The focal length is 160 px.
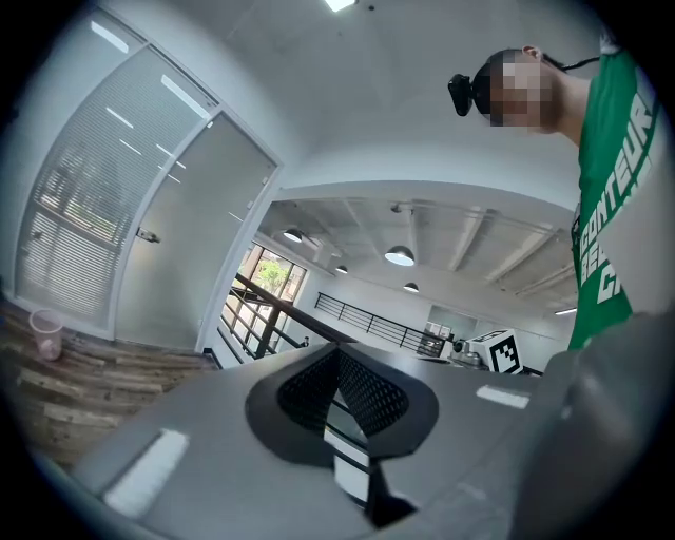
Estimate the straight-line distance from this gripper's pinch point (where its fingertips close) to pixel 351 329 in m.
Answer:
6.899

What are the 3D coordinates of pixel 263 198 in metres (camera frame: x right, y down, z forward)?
(-0.803, -0.733, 1.552)

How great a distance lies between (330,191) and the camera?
1.454 metres

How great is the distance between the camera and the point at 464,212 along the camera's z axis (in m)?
2.694

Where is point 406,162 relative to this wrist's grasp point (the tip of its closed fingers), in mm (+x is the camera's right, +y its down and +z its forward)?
(537, -874, 959)

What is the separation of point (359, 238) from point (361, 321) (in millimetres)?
3410

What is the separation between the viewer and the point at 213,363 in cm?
125.3

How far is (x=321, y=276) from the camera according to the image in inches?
293.96

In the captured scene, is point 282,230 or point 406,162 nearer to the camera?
point 406,162

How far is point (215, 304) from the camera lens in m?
1.371

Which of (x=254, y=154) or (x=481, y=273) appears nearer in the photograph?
(x=254, y=154)

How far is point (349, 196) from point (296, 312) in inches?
44.31

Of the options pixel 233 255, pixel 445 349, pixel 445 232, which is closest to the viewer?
pixel 233 255

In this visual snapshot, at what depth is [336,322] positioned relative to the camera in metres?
6.768

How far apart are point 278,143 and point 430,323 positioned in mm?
6941

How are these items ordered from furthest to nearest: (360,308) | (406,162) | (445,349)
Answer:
(360,308)
(445,349)
(406,162)

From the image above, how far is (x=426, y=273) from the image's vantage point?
5.768 metres

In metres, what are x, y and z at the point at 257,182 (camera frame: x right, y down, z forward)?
(-0.855, -0.900, 1.490)

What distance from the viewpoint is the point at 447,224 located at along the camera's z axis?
328.7 cm

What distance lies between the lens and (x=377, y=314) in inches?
244.46

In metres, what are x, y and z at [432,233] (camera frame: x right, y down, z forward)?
(2.553, -0.883, 3.842)

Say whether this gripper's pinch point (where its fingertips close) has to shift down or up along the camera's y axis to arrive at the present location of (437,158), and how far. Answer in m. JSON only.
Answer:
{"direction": "up", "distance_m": 0.880}

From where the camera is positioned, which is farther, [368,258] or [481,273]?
[368,258]

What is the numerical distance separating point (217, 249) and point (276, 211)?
11.892 feet

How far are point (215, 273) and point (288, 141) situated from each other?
169.6cm

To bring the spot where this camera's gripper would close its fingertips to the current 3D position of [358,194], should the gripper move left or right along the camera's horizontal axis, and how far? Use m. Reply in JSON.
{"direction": "right", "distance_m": 0.176}

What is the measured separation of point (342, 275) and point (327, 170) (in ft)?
19.702
